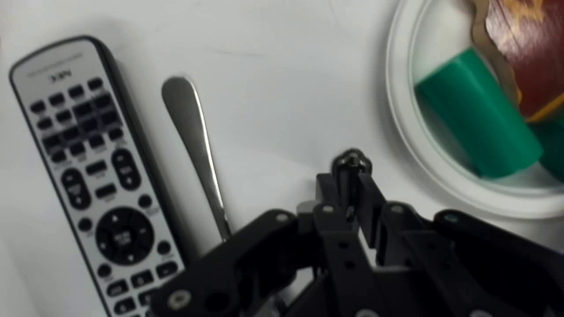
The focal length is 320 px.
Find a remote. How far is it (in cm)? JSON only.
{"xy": [67, 82], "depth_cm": 15.8}
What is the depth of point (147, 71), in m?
0.178
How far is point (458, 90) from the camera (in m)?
0.152
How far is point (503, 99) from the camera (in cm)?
15.0
